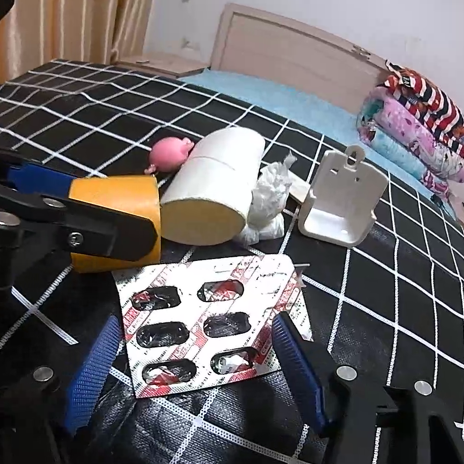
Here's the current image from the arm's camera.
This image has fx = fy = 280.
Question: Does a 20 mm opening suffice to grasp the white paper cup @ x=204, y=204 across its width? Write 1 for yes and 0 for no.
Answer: 0

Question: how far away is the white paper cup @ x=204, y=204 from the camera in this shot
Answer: 14.2 cm.

